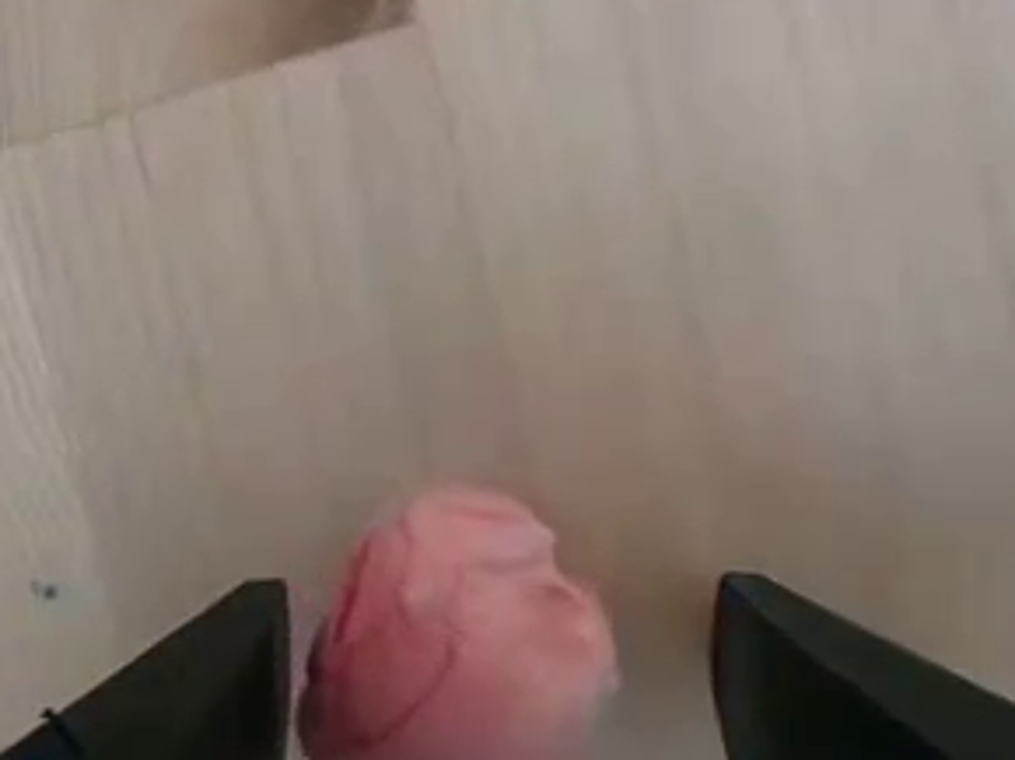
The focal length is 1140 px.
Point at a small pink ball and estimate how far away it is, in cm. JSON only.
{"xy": [460, 653], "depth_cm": 9.6}
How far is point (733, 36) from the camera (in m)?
0.11
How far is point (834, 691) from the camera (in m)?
0.08
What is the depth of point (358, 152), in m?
0.11
